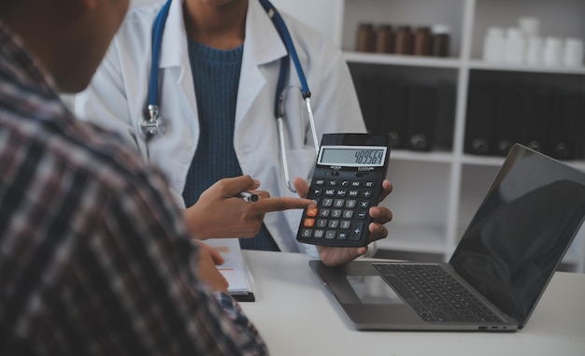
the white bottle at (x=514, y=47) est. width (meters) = 0.06
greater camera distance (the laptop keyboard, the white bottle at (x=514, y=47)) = white bottle
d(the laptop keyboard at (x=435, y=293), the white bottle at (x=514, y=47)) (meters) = 1.45
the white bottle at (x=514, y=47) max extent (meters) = 0.10
